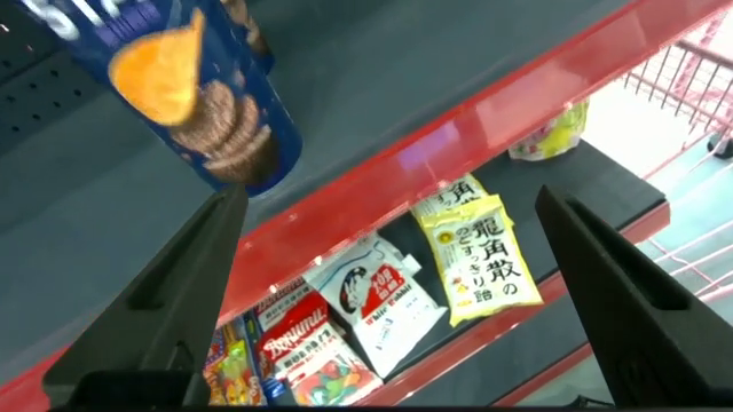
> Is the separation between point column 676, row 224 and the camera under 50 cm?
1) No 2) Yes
1
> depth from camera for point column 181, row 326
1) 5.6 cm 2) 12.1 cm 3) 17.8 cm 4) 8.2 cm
4
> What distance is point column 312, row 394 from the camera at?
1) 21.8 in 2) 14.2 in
1
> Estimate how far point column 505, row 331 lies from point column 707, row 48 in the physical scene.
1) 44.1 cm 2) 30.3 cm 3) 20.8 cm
1
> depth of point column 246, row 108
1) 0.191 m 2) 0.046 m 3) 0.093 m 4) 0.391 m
1
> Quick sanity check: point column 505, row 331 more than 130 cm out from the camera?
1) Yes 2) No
2
